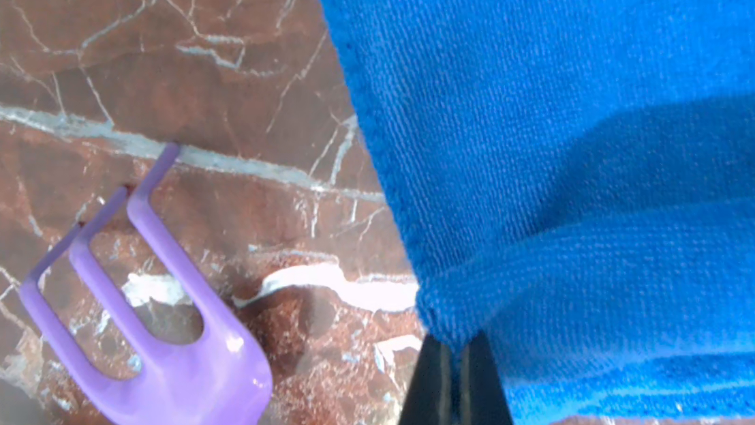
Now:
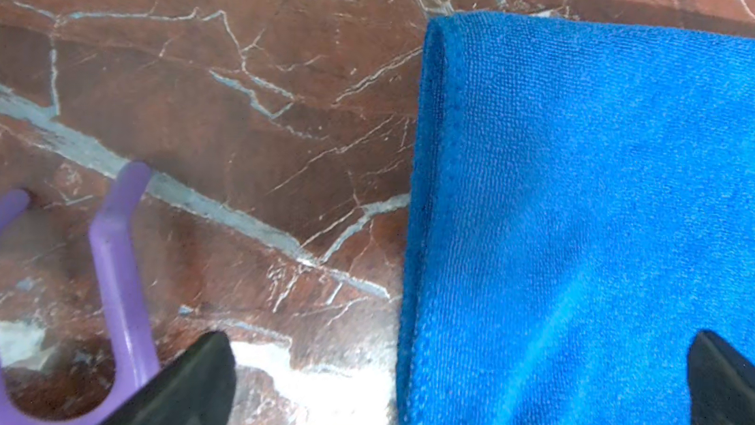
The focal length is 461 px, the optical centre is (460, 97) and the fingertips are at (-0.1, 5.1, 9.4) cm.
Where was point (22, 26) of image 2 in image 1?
[66, 68]
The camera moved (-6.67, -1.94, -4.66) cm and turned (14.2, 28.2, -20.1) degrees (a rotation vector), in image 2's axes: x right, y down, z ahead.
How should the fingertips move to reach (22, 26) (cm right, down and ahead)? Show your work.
In image 1: (66, 68)
Lens distortion: small
Corrected for the turn = (66, 68) rotated by (-14.2, -28.2, 20.1) degrees = (-597, -116)
Parallax in x = -597 - 22 = -619 px
Pixels from centre = -597 - 460 = -1057 px
Depth = (focal length × move right - pixels from centre × move ahead) / parallax = (461 × (-6.67) - (-1057) × (-4.66)) / (-619) = (-3074.87 - 4925.62) / (-619) = -8000.49 / (-619) = 12.9 cm
Right of the camera ≈ -12.3 cm
Down from the camera ≈ -1.8 cm
Offset = (right, down, depth) - fingertips = (-12.3, -1.8, 12.9) - (-0.1, 5.1, 9.4) = (-12.2, -6.9, 3.5) cm
Between the fingers? no
